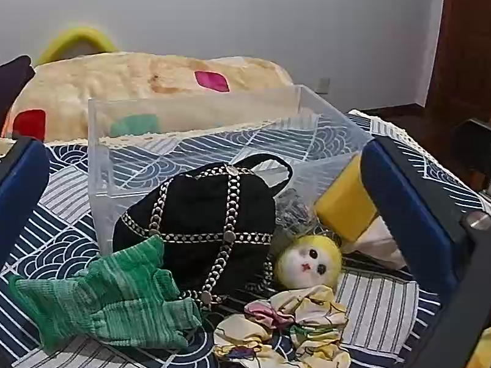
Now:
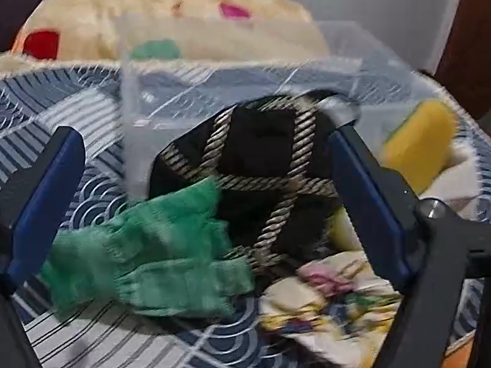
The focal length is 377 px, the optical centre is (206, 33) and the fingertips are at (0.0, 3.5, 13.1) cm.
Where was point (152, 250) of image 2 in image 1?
[112, 293]
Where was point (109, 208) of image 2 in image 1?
[87, 265]
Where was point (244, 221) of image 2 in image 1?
[192, 268]
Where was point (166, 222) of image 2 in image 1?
[120, 271]
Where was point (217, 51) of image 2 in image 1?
[193, 119]
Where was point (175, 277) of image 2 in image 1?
[133, 314]
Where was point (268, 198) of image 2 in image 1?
[211, 249]
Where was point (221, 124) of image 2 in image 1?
[163, 192]
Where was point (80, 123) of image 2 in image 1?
[61, 195]
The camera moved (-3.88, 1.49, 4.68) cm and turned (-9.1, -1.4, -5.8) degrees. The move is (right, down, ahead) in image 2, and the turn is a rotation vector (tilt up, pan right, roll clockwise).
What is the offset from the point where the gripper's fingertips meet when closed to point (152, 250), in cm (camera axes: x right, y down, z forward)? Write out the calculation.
In image 1: (112, 293)
Lens distortion: too large to triangulate
Depth by eye ≈ 15.5 cm
Right of the camera ≈ -2.5 cm
Down from the camera ≈ 10.2 cm
From the fingertips = (right, down, depth) − fingertips = (-2.5, 10.2, 15.5) − (0.0, 3.5, 13.1) = (-2.5, 6.7, 2.4) cm
If I closed now, would that point be between the fingertips? no
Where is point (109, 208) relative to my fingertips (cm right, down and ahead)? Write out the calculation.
In image 1: (87, 265)
Lens distortion: too large to triangulate
Depth by eye ≈ 22.7 cm
Right of the camera ≈ -6.5 cm
Down from the camera ≈ 11.7 cm
From the fingertips = (right, down, depth) − fingertips = (-6.5, 11.7, 22.7) − (0.0, 3.5, 13.1) = (-6.5, 8.2, 9.6) cm
If I closed now, would that point be between the fingertips? no
